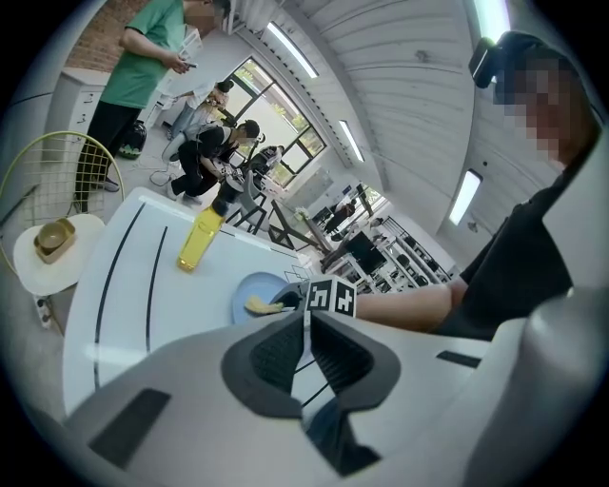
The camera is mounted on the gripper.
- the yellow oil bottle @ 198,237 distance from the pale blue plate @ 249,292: 0.2m
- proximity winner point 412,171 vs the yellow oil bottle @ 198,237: The yellow oil bottle @ 198,237
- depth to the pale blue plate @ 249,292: 0.3m
